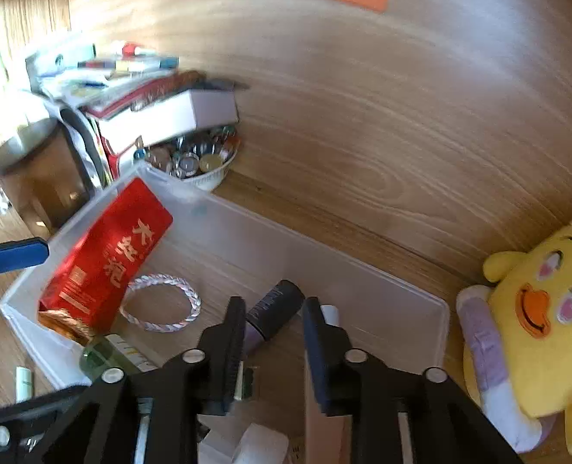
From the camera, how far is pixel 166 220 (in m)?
0.22

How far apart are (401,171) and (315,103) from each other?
99 millimetres

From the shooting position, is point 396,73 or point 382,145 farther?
point 382,145

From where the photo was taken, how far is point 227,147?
0.24m

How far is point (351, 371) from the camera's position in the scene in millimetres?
71

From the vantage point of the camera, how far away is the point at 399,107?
0.618 feet

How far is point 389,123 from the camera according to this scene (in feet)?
0.66

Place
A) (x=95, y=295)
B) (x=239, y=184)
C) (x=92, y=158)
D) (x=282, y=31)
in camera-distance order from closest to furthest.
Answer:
(x=95, y=295), (x=282, y=31), (x=92, y=158), (x=239, y=184)

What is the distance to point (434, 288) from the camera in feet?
0.81

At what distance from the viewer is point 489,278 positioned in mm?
211

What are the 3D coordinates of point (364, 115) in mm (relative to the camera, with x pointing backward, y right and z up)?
(-208, 69, 100)

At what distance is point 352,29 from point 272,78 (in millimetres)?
89

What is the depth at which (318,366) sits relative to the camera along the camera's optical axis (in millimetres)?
77

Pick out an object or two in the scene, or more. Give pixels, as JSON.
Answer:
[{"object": "beige tube", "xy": [323, 446]}]

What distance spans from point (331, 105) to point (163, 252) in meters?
0.20

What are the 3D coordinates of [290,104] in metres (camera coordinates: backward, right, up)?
(-0.230, 0.006, 0.119)

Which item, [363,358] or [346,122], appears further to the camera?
[346,122]

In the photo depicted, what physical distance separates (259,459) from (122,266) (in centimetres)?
16.9
